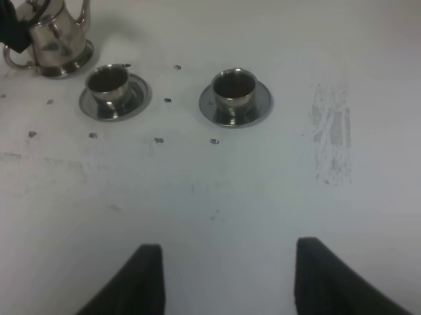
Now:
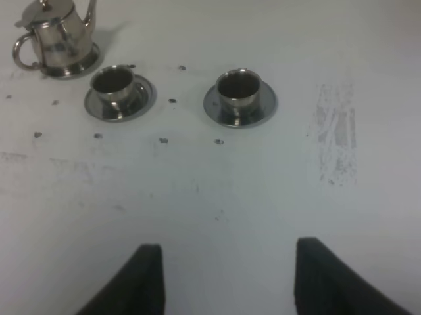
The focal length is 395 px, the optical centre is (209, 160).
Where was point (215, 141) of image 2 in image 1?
[210, 140]
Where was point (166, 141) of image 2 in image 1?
[162, 140]
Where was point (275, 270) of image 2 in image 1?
[272, 269]
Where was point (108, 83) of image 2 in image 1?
[103, 82]
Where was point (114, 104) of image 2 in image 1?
[109, 103]
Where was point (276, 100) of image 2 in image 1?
[272, 100]
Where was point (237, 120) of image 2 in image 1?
[233, 120]
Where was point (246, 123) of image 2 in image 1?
[241, 122]
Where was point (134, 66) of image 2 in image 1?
[129, 65]
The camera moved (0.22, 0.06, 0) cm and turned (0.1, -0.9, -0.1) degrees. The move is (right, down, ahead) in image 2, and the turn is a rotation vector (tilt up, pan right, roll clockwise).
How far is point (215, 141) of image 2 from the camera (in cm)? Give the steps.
Match in image 1: (210, 140)
Lens distortion: small
With the camera's turn undone = (210, 140) rotated by (-0.1, 0.9, 0.1) degrees = (216, 141)
Disparity in x = 216 - 215 = 1 px, too small to triangulate
Depth by eye ≈ 49.1 cm
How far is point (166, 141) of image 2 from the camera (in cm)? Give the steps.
Match in image 1: (162, 140)
Lens distortion: small
With the camera's turn undone = (162, 140) rotated by (-0.1, 0.9, 0.1) degrees = (168, 141)
Disparity in x = 168 - 166 = 2 px, too small to triangulate
Depth by eye ≈ 49.9 cm
